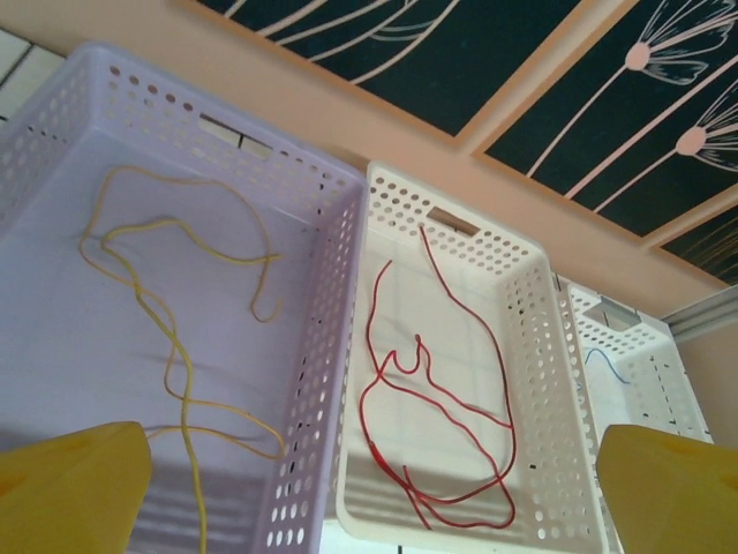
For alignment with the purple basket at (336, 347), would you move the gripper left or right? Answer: left
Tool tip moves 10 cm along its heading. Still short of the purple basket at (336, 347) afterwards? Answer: yes
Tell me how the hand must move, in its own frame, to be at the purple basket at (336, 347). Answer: left 2.5 cm, down 12.2 cm, forward 21.0 cm
